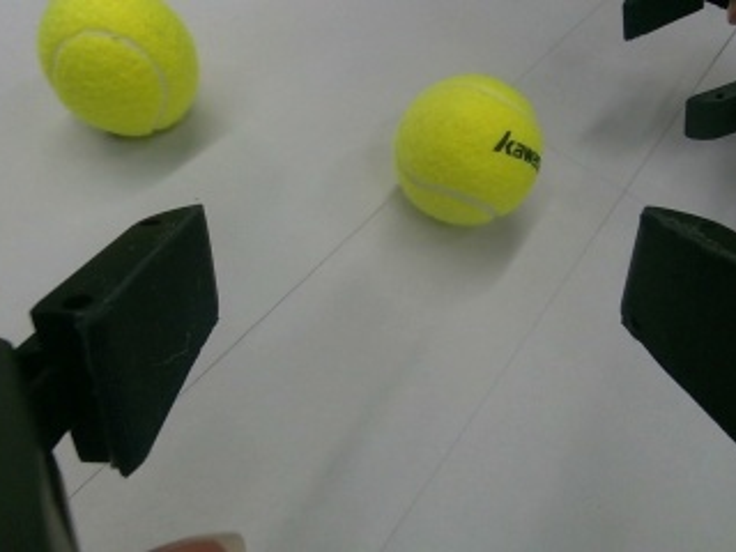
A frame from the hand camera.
Distance between the spot at x=665, y=152 and the spot at x=51, y=263 please
Options: 33cm | 19cm | 57cm | 11cm
33cm

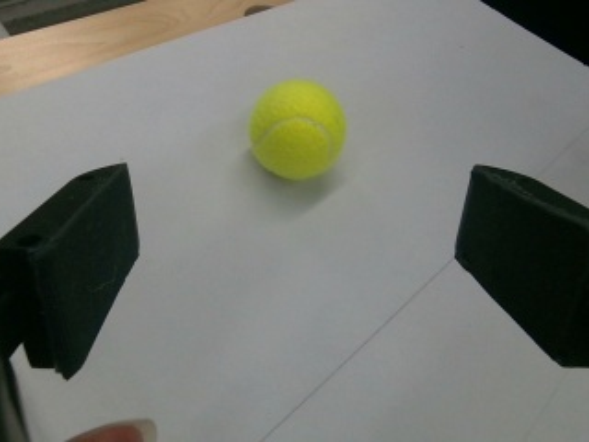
Distance between the spot at x=6, y=277 and the spot at x=37, y=52 please
Options: 72cm | 38cm | 136cm
38cm

